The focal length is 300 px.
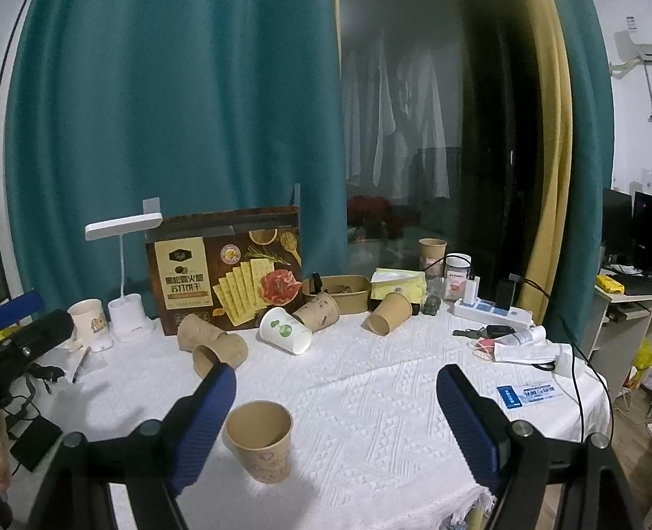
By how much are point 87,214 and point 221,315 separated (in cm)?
43.2

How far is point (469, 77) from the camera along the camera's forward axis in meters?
1.06

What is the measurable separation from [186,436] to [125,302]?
0.68 m

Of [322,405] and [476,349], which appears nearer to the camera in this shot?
[322,405]

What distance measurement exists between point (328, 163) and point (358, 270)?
1.969 feet

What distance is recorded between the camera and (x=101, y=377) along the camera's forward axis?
42.9 cm

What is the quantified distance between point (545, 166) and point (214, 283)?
42.13 inches

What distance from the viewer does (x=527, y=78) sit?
2.690ft

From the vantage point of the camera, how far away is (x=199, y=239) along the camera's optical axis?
0.56 meters

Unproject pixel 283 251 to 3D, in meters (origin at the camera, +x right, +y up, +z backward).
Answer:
(-0.087, 0.028, -0.614)

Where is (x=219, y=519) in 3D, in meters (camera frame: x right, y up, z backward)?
(-0.119, -0.271, -0.221)

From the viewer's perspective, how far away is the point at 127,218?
0.45 m

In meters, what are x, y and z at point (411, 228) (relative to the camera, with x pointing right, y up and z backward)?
(0.424, 0.187, -1.451)

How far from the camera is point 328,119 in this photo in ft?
1.96

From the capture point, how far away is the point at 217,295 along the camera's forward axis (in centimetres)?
60.4

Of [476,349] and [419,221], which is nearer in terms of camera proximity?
[476,349]

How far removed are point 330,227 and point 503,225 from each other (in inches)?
30.71

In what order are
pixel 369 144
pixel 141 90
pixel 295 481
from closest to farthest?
pixel 295 481 < pixel 141 90 < pixel 369 144

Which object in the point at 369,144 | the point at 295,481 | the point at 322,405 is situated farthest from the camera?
the point at 369,144

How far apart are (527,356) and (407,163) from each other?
3.709 feet

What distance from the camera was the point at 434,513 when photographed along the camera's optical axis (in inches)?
9.24

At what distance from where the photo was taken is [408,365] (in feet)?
1.62

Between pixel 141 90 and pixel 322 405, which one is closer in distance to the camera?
pixel 322 405
